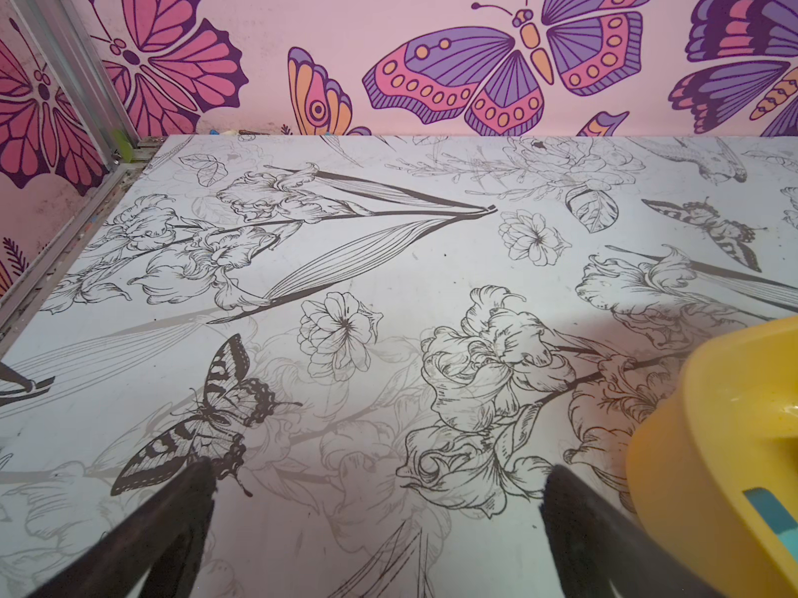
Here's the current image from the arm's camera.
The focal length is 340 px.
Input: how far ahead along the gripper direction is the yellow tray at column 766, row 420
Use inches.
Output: 2.8
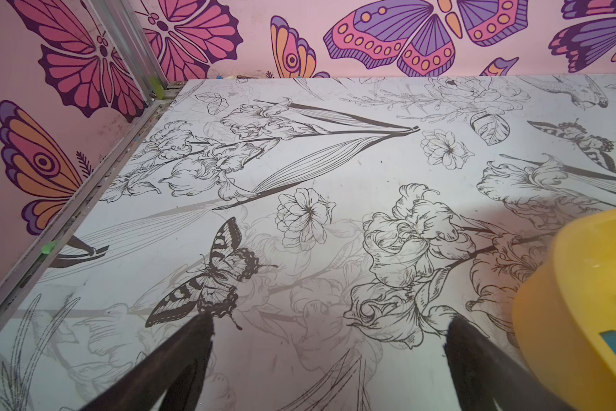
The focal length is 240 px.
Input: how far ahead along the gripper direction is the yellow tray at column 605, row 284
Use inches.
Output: 2.6
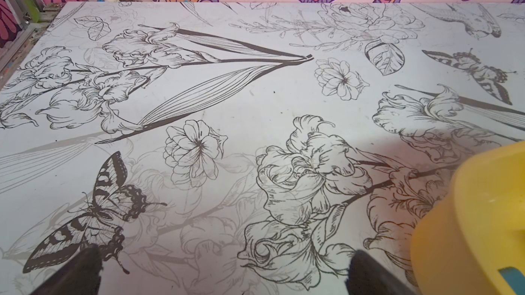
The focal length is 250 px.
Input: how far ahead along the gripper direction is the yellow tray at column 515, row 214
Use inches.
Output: 2.8
